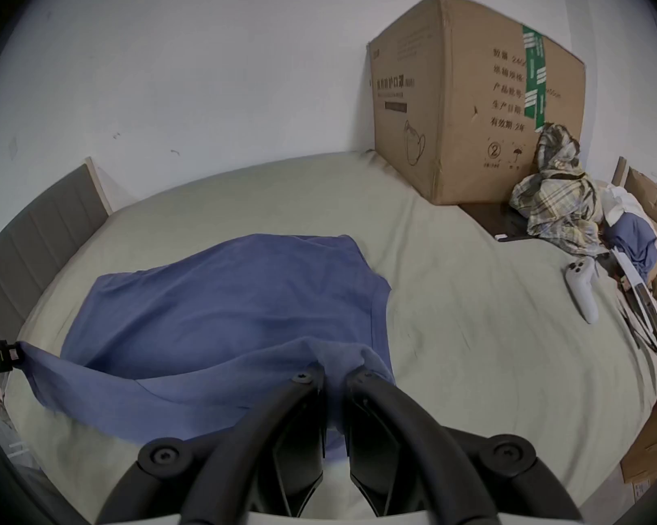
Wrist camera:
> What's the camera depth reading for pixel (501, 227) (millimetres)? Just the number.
394
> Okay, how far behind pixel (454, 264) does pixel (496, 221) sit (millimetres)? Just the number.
86
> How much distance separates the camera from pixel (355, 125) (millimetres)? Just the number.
894
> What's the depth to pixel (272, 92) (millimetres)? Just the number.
769
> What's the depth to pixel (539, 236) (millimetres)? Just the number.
347
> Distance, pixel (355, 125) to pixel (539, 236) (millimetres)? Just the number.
841
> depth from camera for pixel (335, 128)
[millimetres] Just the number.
897
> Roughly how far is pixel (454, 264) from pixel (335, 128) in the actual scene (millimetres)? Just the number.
836
